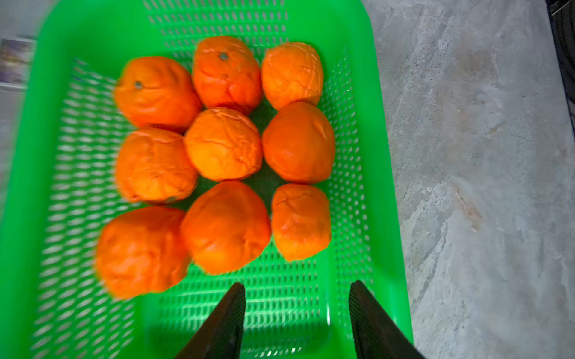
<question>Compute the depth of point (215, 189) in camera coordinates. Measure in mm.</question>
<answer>Close to 173 mm.</answer>
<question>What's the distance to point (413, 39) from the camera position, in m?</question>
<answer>Its depth is about 0.285 m.</answer>
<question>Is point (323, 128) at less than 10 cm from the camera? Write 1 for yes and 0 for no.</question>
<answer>0</answer>
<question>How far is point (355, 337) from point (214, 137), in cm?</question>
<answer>approx 16.1 cm</answer>
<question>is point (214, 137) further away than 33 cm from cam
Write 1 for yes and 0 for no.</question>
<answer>0</answer>
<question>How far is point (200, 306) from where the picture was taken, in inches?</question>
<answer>Roughly 8.4 in from the viewpoint.</answer>
